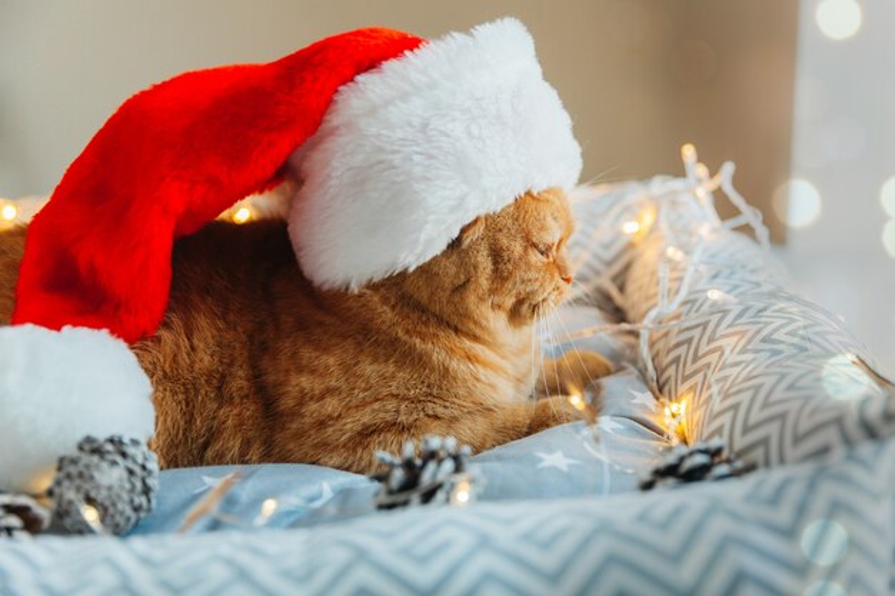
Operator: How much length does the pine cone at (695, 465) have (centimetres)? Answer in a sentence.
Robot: The longest side of the pine cone at (695, 465) is approximately 7.0 centimetres.
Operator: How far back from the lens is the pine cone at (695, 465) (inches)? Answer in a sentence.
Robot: Along the camera's viewing axis, the pine cone at (695, 465) is 31.8 inches out.
